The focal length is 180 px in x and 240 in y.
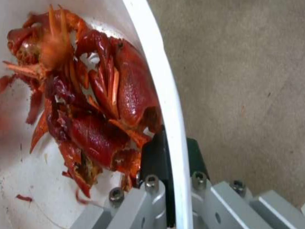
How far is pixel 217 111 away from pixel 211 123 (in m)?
0.04

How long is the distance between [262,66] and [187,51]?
0.27 metres

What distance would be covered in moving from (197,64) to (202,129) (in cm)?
19.5

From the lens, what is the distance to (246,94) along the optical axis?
2.181 feet

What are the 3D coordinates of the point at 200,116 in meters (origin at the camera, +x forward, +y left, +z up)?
(0.738, -0.192, -0.006)

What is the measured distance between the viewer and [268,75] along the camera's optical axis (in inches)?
24.92

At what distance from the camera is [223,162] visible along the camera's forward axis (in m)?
0.72

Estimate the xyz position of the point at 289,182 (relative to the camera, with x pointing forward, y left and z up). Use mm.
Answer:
(641, -487, -180)

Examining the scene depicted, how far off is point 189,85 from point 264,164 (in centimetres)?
35.2

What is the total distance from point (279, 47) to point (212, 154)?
363mm

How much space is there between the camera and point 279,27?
2.007ft

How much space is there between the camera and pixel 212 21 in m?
0.69

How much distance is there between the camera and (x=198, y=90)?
0.73 meters

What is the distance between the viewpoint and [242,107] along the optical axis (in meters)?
0.67

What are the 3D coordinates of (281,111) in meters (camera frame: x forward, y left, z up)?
(0.628, -0.445, 0.008)

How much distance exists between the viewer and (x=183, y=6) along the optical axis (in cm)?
72.6

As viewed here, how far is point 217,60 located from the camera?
0.69 metres

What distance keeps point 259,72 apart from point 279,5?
170mm
